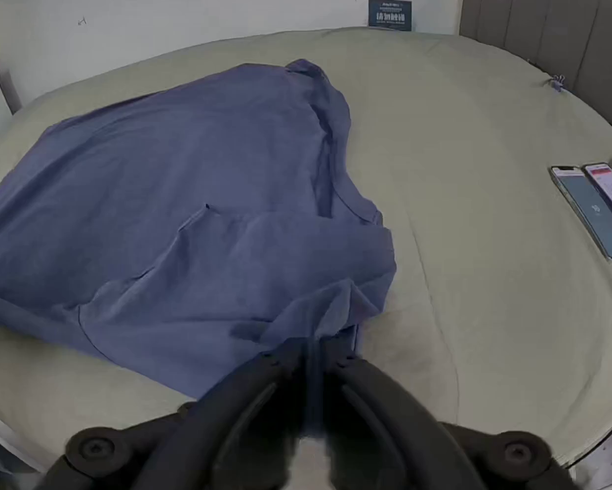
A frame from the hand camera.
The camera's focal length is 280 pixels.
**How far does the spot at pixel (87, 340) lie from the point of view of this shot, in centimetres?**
16.4

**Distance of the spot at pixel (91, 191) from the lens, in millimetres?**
265

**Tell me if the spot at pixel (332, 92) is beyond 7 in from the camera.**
Yes.

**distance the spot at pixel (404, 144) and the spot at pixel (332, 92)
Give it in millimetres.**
123

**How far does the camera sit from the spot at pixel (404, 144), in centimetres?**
28.7

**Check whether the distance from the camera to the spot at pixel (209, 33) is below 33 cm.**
No.

